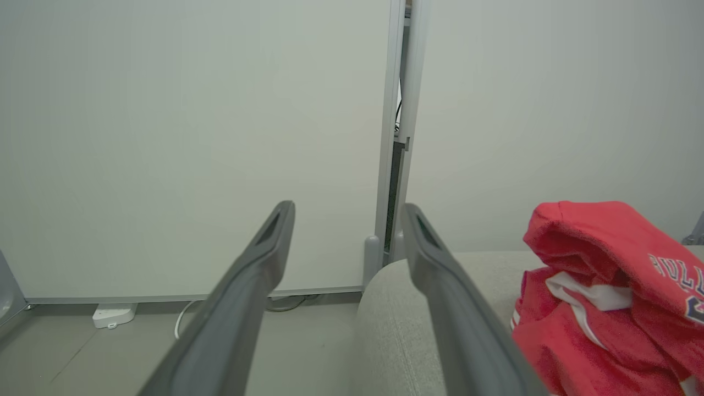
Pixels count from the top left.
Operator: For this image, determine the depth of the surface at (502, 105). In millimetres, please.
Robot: 620 mm
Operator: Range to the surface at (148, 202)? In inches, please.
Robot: 23.7 in
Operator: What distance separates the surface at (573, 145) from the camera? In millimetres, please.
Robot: 679 mm
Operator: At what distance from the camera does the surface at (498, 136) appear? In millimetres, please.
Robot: 648 mm
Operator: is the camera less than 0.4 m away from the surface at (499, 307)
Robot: yes
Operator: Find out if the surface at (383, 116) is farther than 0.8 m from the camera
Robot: no
